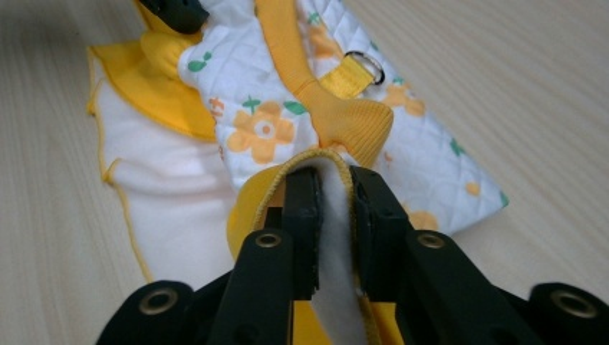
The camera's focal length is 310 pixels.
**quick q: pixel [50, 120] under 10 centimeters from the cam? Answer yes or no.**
no

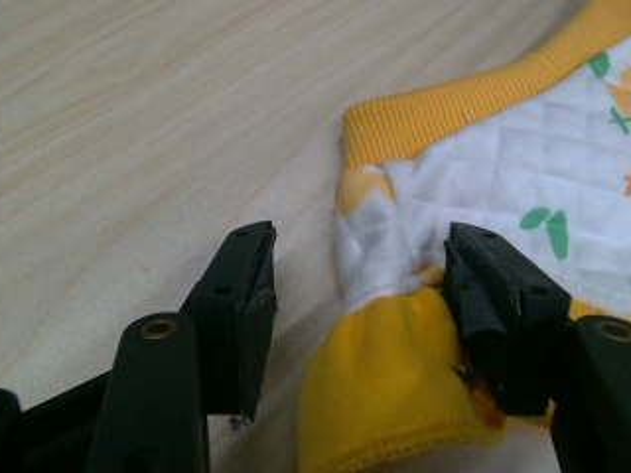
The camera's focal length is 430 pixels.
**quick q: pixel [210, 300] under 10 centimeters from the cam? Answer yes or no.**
yes

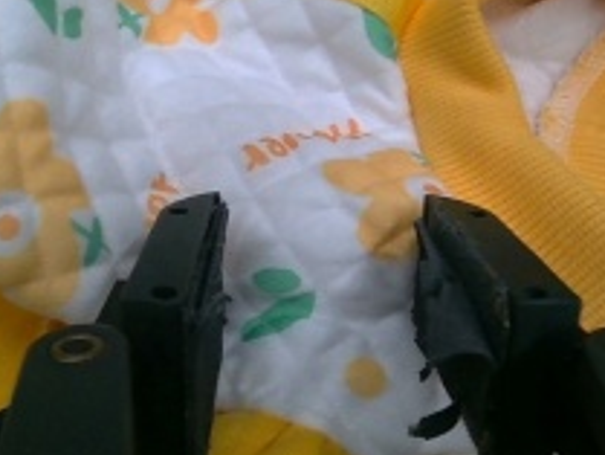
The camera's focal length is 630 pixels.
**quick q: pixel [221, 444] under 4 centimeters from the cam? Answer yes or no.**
no

